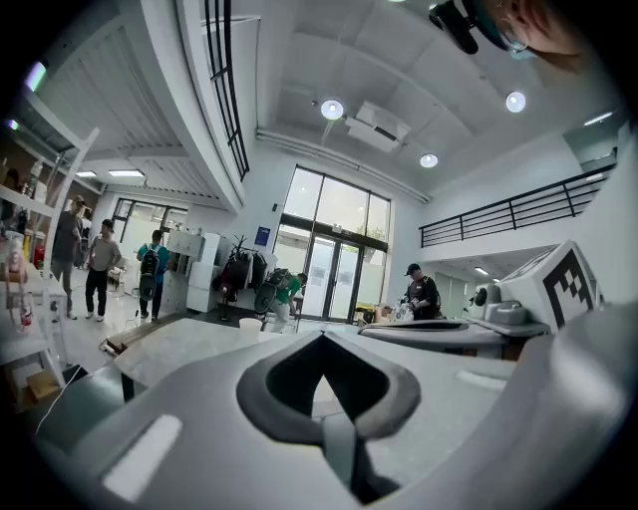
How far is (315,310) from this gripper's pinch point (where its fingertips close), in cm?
408.0

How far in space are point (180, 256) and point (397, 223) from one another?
5910 mm

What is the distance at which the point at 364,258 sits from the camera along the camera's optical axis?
4441 mm

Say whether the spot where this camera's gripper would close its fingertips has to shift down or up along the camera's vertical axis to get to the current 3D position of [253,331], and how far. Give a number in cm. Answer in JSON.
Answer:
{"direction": "down", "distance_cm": 19.7}

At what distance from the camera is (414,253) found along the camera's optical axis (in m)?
4.590

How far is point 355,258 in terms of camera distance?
4372 mm

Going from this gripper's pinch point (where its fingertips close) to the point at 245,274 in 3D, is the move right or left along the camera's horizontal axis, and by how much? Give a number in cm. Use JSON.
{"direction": "left", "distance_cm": 149.3}

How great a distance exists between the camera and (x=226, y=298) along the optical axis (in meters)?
2.501

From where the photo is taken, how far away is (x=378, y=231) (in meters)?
4.669

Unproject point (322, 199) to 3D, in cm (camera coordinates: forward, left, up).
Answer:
(429.5, -6.9, 169.4)

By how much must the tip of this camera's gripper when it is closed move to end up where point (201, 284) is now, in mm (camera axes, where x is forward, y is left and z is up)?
(2449, 2393, -506)

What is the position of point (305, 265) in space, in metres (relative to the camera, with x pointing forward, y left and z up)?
(3.972, 0.388, -0.233)

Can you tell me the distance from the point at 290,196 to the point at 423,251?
458.2 cm

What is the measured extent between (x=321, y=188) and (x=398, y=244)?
9.697 ft

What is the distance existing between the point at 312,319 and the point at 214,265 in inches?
107.55

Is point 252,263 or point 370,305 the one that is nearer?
point 252,263

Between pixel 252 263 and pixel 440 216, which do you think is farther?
pixel 440 216

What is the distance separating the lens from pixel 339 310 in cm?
408.9

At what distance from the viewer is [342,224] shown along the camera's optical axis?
171.71 inches

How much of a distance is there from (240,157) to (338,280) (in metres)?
3.999

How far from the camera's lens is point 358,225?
4.497 meters

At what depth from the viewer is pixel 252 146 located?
11.249ft

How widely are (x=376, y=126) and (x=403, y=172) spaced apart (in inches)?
101.73

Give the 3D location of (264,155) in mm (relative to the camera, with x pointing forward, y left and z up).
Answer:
(3702, 1589, 2900)
